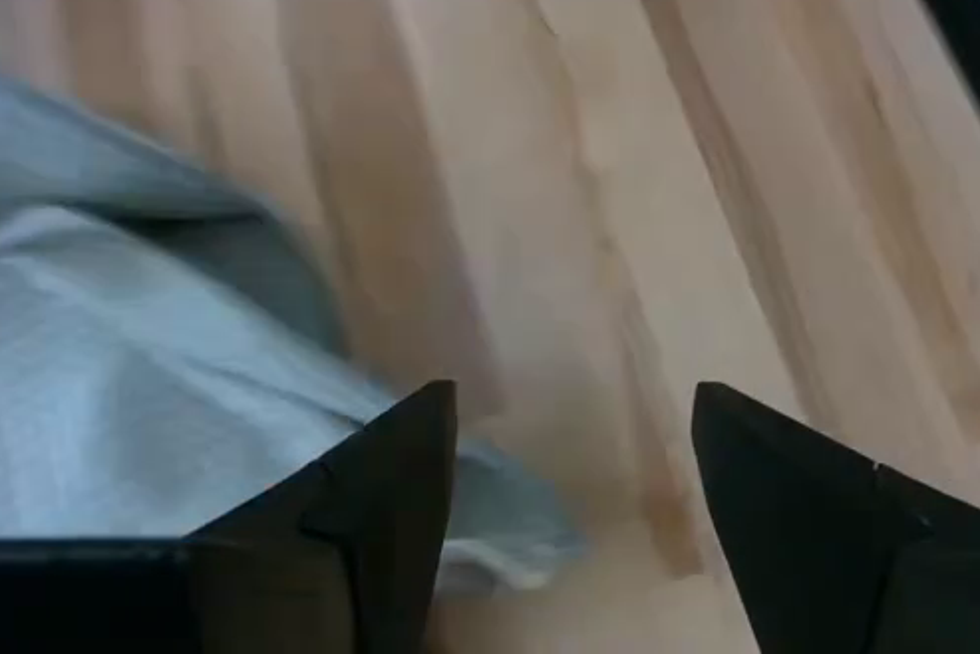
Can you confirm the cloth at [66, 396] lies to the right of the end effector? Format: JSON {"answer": false}
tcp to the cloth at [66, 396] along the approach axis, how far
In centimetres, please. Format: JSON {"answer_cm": 8.6}
